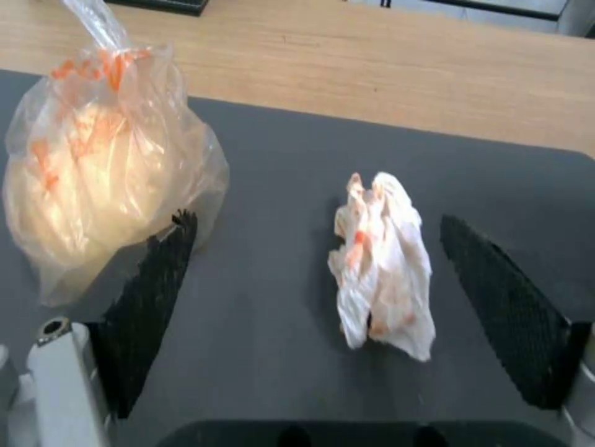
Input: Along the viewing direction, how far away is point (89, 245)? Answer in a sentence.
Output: The range from the camera to point (89, 245) is 11.3 centimetres.
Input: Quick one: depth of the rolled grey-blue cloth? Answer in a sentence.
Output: I can't see the rolled grey-blue cloth here.
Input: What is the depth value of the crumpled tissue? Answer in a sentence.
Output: The camera's distance to the crumpled tissue comes out to 12.0 centimetres.
